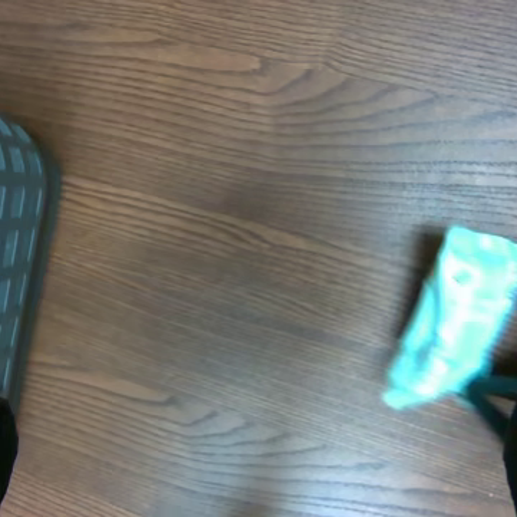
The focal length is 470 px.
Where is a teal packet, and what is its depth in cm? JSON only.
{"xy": [474, 282], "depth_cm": 31.6}
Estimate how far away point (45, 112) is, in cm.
39.4
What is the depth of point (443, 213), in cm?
34.3
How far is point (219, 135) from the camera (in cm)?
36.8
